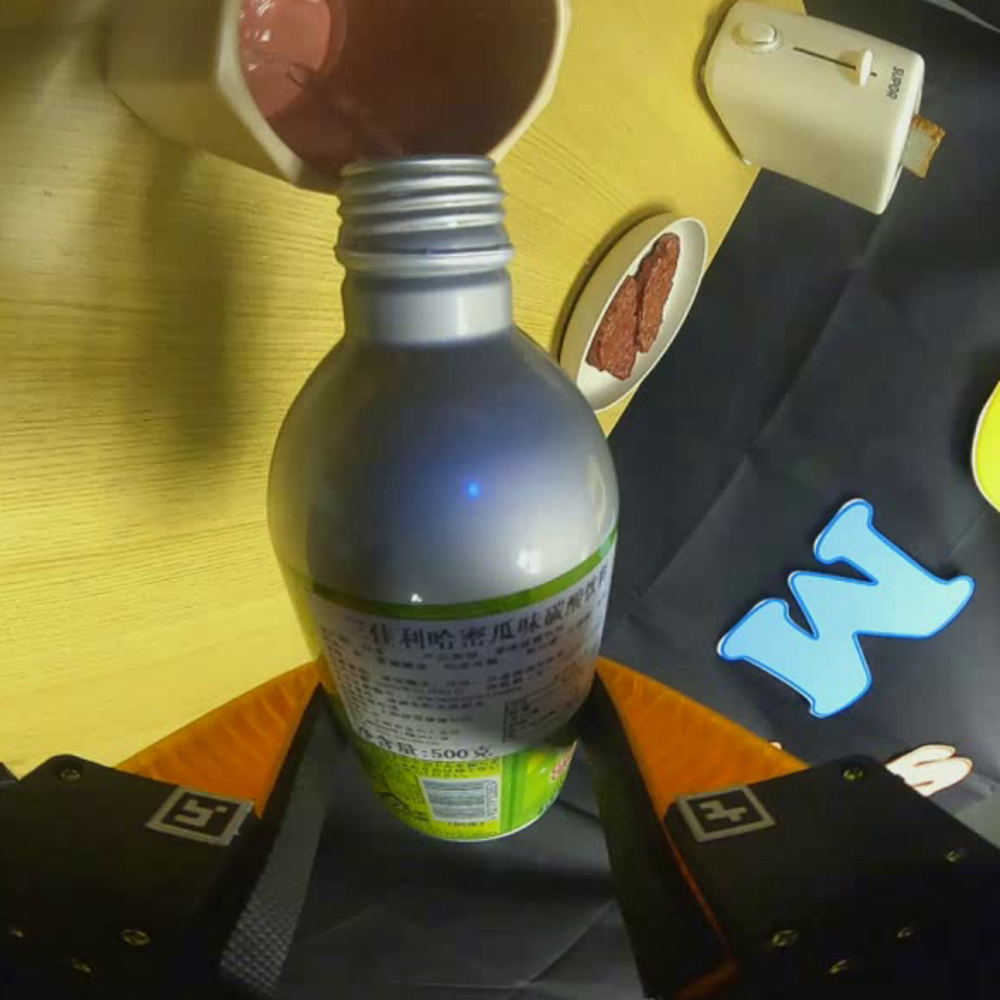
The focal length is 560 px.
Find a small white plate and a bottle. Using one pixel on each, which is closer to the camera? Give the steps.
Small white plate: at (603, 389), depth: about 50.2 cm
Bottle: at (444, 469), depth: about 7.6 cm
Compare the depths: 7.6 < 50.2
Answer: bottle
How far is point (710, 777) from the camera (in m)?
0.080
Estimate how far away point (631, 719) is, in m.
0.105
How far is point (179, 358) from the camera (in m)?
0.213
